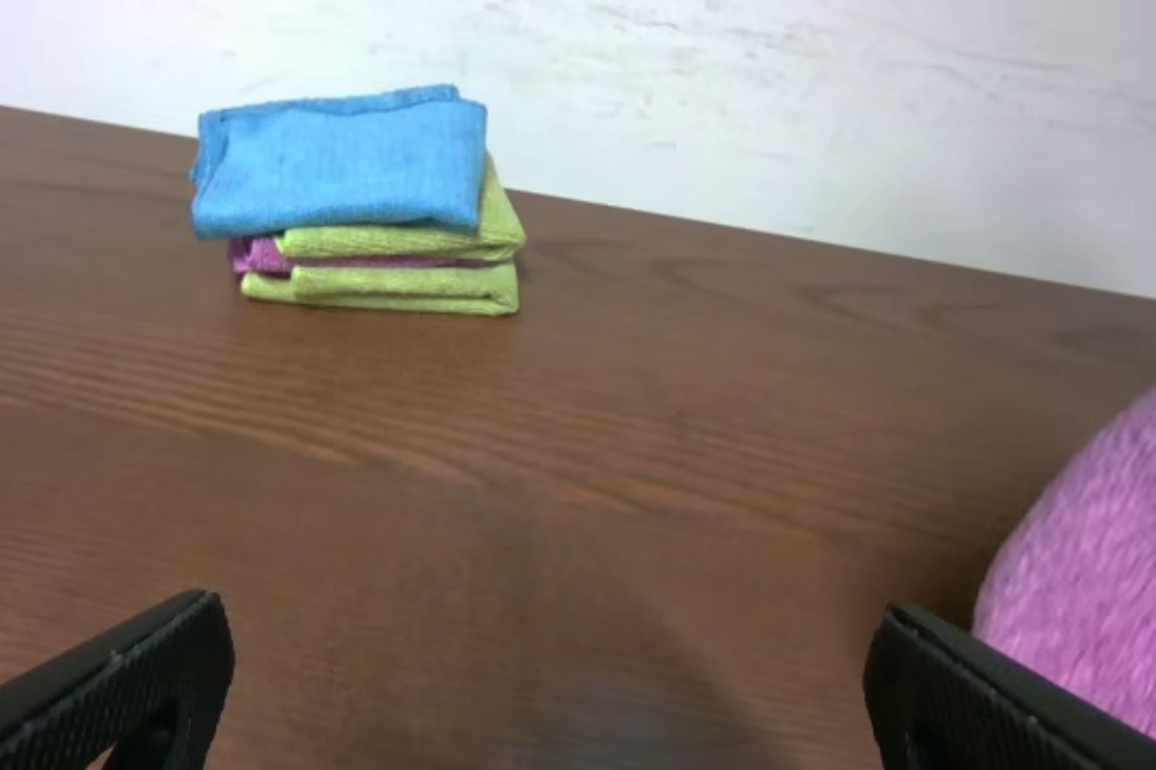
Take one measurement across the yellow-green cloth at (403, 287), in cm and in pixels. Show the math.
Real size ≈ 16.3 cm
Edge pixels: (242, 287), (516, 287)
Apparent size = 516 - 242 = 274 px
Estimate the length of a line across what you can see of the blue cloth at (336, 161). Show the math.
Real size ≈ 17.2 cm
Edge pixels: (193, 167), (484, 155)
Apparent size = √((484 - 193)² + (167 - 155)²) = 291 px
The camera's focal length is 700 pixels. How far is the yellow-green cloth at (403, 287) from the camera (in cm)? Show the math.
Distance from the camera = focal length · real size / apparent size = 700 · 16.3 / 274 = 41.6 cm
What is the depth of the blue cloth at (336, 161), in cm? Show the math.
Distance from the camera = focal length · real size / apparent size = 700 · 17.2 / 291 = 41.4 cm
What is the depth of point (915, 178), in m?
0.597
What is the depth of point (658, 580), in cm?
29.8
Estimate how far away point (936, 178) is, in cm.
59.6
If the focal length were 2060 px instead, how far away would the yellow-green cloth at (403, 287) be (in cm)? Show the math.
Distance from the camera = focal length · real size / apparent size = 2060 · 16.3 / 274 = 122.5 cm
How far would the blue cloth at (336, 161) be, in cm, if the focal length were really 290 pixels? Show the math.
Distance from the camera = focal length · real size / apparent size = 290 · 17.2 / 291 = 17.1 cm
